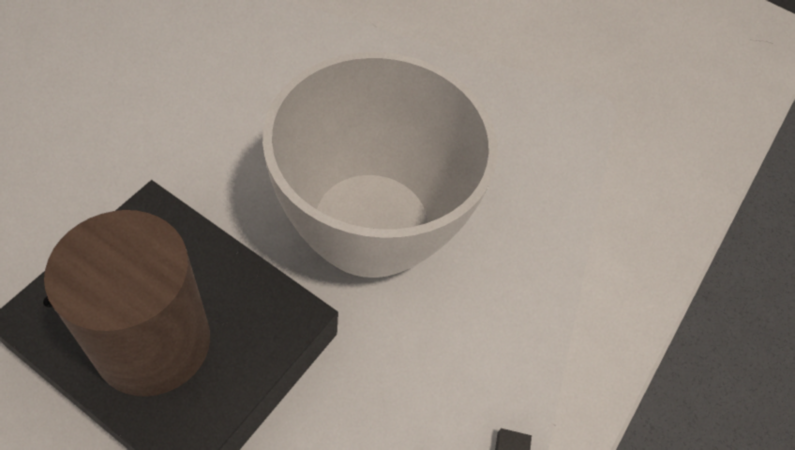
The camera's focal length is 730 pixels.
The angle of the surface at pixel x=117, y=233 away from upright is 90°.
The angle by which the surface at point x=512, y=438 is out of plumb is 90°.
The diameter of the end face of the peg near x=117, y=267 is 0.040 m.
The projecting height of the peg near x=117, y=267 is 0.055 m.
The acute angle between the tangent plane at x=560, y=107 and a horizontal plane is 0°.
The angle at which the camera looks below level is 57°.
